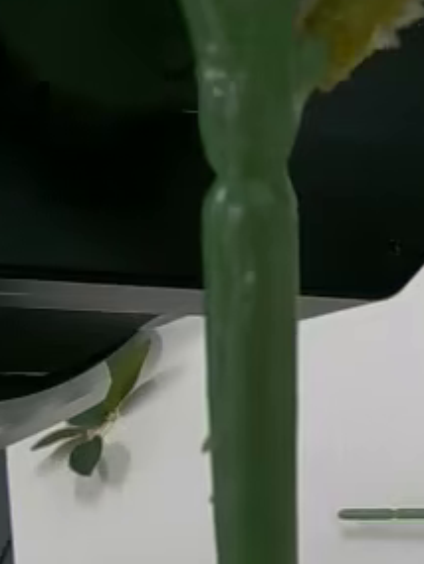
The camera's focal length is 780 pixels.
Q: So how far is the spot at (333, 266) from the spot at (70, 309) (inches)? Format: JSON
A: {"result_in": 1.4}
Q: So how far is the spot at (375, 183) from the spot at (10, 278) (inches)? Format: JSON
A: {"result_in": 1.7}
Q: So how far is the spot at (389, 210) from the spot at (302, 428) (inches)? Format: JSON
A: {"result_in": 15.5}
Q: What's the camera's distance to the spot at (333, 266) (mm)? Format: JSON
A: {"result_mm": 89}
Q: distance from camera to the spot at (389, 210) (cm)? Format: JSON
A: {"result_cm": 9.2}
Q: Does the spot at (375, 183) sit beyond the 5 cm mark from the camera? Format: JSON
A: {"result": true}
